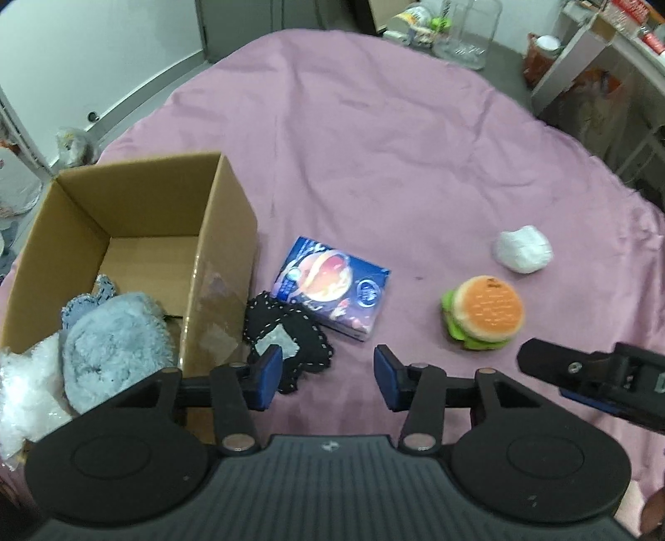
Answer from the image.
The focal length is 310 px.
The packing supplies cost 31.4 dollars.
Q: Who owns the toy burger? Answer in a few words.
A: Can't tell from the photo.
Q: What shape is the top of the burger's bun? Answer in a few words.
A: Round and slightly domed.
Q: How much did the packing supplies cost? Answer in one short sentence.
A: They cost 31.4 dollars.
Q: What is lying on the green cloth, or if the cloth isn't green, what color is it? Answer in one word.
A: Pink
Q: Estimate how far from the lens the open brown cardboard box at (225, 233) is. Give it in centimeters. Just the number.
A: 16.5
